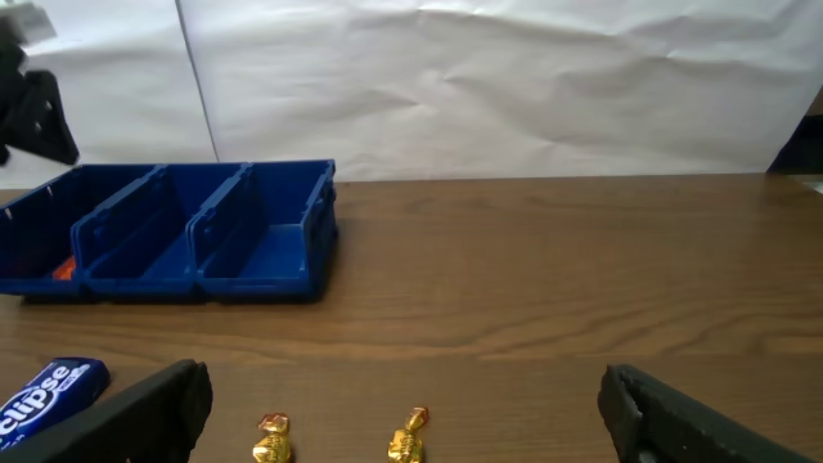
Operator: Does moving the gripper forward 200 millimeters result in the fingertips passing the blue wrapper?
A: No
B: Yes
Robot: B
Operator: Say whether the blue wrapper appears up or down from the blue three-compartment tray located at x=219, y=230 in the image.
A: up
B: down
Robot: B
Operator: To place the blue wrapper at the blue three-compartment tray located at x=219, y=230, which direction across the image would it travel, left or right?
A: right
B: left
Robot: A
